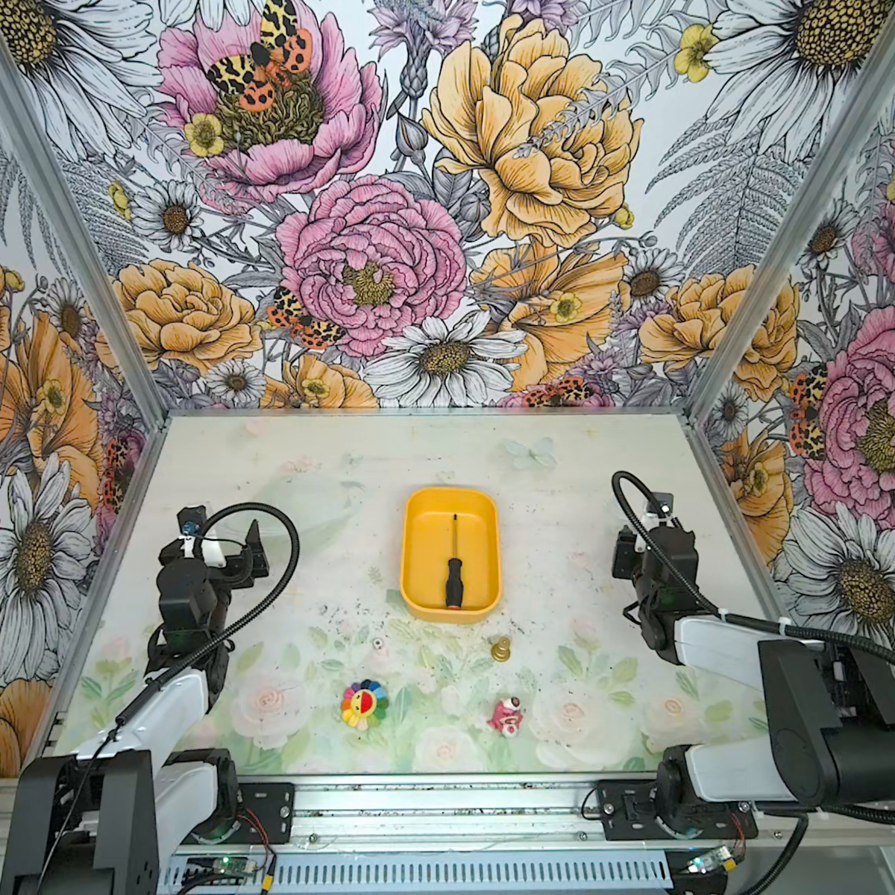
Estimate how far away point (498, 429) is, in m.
1.221
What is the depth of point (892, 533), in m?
0.785
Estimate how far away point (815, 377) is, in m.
0.925
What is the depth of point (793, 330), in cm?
97.8
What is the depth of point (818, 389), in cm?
92.2
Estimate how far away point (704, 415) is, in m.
1.260
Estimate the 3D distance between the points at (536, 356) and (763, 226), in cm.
43.5
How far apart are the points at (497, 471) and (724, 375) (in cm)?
52.0
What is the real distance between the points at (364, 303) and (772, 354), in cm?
75.5
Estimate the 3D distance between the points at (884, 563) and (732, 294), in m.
0.533
